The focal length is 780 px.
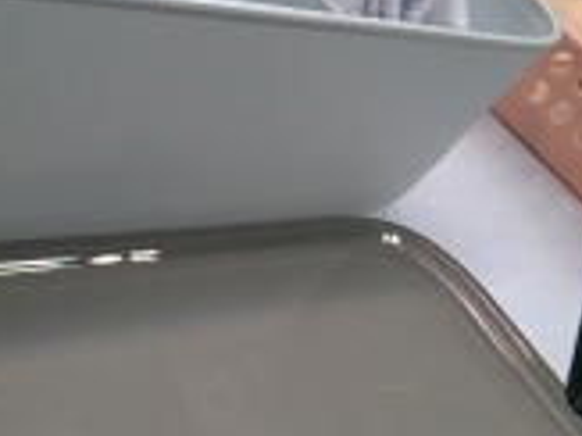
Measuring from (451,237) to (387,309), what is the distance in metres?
0.066

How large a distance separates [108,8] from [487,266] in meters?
0.192

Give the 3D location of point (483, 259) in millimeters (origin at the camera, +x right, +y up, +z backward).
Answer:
(65, -15, -296)

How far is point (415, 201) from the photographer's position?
30.2cm

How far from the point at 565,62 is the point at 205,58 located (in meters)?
0.260

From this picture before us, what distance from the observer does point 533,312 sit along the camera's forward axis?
11.25 inches

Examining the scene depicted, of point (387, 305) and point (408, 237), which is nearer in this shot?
point (387, 305)

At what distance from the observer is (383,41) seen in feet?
0.630

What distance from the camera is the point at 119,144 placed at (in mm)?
171

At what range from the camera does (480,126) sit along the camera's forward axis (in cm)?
38.6

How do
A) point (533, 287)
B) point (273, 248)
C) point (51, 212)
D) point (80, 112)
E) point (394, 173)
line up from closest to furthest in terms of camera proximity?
point (80, 112)
point (51, 212)
point (273, 248)
point (394, 173)
point (533, 287)

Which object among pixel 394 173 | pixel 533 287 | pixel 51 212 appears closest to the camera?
pixel 51 212

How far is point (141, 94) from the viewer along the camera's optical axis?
0.161 meters

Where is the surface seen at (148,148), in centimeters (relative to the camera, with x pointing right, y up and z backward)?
(-3.3, 1.6, -17.7)

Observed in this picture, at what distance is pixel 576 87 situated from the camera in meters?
0.375

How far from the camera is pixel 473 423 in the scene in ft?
0.731

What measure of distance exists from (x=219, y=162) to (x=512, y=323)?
0.388 feet

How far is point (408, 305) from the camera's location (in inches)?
9.63

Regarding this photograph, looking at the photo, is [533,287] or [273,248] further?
[533,287]

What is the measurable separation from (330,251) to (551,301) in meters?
0.098

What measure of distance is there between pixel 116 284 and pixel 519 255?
177mm

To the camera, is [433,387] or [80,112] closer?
[80,112]

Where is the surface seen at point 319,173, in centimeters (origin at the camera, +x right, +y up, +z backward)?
(0.7, 1.3, -23.0)
